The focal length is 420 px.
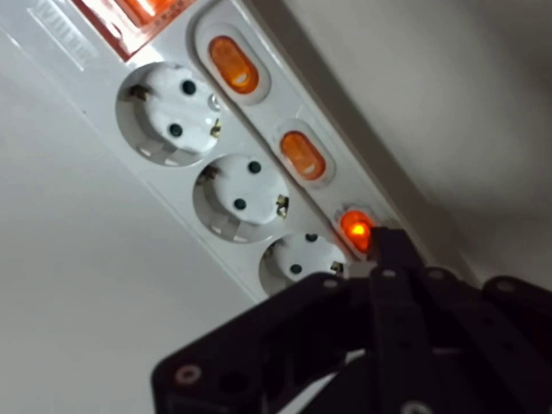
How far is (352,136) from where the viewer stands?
0.201 metres

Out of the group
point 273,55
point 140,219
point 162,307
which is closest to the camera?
point 273,55

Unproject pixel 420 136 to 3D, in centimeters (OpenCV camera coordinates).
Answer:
(7.0, -3.4, 20.0)

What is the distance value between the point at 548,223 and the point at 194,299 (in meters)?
0.198

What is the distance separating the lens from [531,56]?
0.596 ft

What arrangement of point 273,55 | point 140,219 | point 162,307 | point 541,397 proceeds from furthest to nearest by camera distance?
point 162,307, point 140,219, point 273,55, point 541,397

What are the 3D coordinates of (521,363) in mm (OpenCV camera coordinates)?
(48, 31, 79)

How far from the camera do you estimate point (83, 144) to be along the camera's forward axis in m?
0.214

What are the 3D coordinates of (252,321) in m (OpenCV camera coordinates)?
(-0.006, 0.028, 0.104)

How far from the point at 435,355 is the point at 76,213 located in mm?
198

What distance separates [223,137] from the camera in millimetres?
176

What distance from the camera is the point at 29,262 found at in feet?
0.797

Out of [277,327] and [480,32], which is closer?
[277,327]

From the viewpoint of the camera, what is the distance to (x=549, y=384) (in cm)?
7.1

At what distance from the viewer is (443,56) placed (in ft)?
0.607

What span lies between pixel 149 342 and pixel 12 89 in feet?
0.500

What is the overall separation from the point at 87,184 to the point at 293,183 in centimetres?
10.9

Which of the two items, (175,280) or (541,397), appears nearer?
(541,397)

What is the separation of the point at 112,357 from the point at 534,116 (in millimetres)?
270

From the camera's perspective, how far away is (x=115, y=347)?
263mm

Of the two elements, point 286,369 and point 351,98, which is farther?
point 351,98

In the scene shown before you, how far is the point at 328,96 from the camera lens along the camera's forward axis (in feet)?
0.638

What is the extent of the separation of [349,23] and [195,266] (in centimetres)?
14.6
